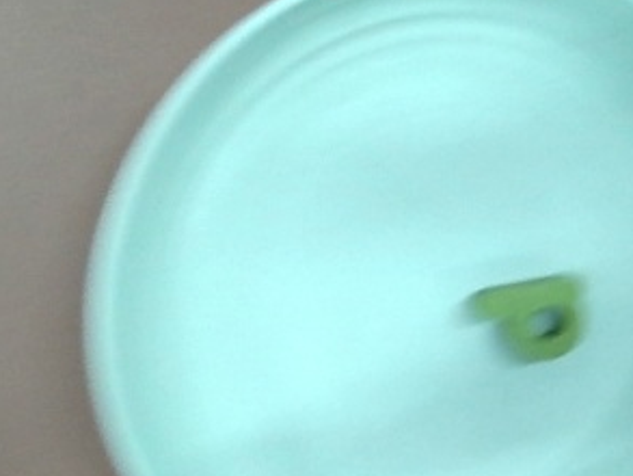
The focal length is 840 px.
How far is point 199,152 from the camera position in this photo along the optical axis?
0.223 m

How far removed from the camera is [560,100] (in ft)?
0.762

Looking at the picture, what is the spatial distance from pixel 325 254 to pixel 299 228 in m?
0.010

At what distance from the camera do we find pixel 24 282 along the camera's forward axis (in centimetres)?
24.0

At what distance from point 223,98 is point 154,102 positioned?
0.026 metres

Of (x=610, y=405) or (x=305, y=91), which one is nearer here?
(x=305, y=91)

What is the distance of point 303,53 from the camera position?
8.71 inches

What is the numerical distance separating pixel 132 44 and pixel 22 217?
55mm

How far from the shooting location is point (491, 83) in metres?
0.231

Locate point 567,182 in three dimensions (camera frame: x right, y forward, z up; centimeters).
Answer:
(7.3, 23.8, 1.6)

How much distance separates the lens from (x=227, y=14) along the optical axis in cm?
23.2

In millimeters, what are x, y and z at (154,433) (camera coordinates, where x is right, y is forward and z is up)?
(-43, 228, -53)

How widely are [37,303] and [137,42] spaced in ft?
0.250

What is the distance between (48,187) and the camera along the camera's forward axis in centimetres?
23.6

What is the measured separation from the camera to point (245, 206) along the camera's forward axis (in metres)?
0.233

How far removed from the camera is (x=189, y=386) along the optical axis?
9.25 inches

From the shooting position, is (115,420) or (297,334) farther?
(297,334)

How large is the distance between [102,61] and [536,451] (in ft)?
0.553

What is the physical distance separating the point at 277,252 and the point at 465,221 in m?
0.054

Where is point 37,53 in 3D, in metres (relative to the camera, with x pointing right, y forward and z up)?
(-0.071, 0.231, 0.047)

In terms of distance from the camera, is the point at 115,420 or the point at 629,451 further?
the point at 629,451
